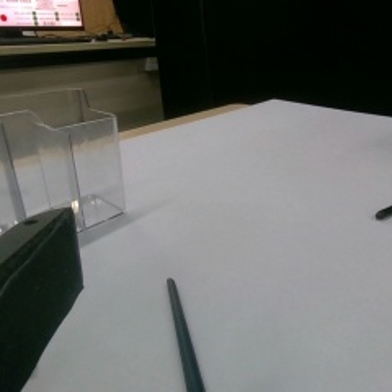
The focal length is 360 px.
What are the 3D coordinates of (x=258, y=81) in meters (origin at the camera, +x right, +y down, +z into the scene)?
(0.263, -0.479, 1.460)

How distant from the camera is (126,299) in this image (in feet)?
0.726

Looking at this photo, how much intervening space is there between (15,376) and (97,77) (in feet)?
5.986

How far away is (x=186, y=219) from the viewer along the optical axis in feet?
1.007

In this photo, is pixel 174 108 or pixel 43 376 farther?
pixel 174 108

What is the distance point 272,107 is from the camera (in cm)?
68.2

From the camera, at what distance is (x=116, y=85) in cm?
183.1

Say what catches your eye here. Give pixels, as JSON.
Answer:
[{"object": "clear plastic compartment holder", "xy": [10, 172]}]

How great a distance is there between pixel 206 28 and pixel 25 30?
0.876 meters

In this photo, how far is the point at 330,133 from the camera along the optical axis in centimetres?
53.2

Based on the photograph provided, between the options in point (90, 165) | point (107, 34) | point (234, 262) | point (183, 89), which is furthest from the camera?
point (107, 34)

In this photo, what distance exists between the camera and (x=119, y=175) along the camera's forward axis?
300 millimetres

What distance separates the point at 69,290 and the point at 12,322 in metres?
0.021

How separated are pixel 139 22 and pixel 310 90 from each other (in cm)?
127.0

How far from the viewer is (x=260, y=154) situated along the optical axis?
454mm

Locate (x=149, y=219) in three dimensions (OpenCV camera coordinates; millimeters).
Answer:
(-39, 20, 307)

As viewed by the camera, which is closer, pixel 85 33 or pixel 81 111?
pixel 81 111

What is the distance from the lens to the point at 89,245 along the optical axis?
273mm
